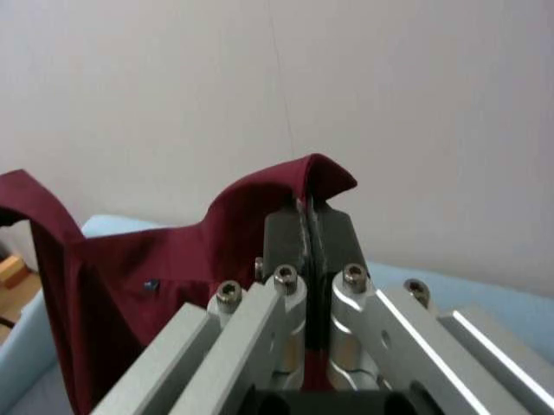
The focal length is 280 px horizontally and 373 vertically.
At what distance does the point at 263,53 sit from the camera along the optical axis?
693 millimetres

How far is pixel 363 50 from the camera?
1.916ft

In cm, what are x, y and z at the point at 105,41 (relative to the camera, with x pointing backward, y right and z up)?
(-93.5, -57.0, 42.5)

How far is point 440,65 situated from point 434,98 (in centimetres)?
4.7

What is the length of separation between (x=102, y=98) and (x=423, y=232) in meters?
1.151

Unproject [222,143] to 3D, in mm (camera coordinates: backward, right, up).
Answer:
(-875, -163, 157)

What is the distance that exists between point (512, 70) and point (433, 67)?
12.2cm

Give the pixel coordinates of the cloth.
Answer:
(173, 259)

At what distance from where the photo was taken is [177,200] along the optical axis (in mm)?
1102

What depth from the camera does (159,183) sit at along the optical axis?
1115 mm

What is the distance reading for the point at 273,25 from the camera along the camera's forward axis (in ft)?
2.145

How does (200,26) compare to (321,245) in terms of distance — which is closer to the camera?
(321,245)

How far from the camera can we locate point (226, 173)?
918 millimetres

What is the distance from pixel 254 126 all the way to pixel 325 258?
2.380 feet

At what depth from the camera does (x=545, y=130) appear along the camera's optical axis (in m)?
0.492

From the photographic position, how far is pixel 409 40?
1.762ft

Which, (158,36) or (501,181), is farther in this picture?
(158,36)

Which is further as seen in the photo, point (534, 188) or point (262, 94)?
point (262, 94)
